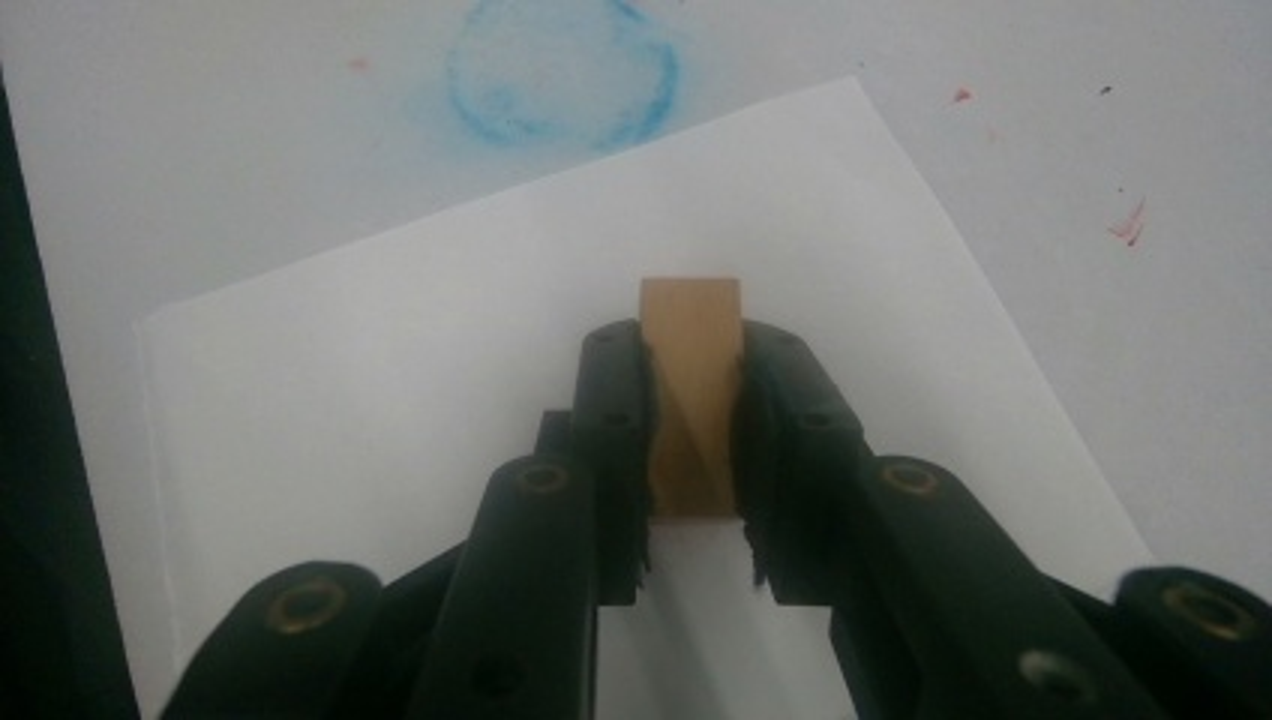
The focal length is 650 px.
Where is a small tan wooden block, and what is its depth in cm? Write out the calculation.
Location: (691, 307)
Edges: (691, 280), (691, 517)
Apparent size = 517 − 280 = 237 px
Actual size ≈ 3.4 cm
Depth = focal length × actual size / apparent size = 650 × 3.4 / 237 = 9.3 cm
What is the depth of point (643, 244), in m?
0.124
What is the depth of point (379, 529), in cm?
10.7
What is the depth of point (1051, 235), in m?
0.128
